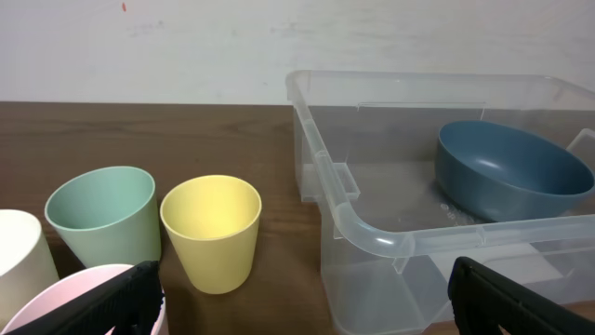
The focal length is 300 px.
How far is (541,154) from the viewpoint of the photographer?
0.385 metres

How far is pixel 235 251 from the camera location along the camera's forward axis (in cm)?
23.0

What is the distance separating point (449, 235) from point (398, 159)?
11.88 inches

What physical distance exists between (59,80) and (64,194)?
0.418 meters

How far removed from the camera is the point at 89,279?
18.2 centimetres

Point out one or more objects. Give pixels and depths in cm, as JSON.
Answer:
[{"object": "container", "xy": [373, 232], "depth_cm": 15.8}]

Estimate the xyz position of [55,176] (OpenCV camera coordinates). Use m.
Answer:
(-0.311, 0.010, 0.380)

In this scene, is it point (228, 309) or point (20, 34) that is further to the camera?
point (20, 34)

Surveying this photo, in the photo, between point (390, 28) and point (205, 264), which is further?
point (390, 28)

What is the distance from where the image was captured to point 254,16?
0.506 meters

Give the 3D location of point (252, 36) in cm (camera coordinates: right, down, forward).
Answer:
(-8.2, -22.9, 52.5)

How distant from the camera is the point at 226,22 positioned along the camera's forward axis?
1.667 ft

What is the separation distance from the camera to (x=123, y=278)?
7.9 centimetres

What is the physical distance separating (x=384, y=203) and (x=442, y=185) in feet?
0.260

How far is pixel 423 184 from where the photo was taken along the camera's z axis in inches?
16.15

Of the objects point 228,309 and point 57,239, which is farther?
point 57,239

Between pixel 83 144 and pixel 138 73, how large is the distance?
169 millimetres

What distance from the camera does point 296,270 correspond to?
0.289 m
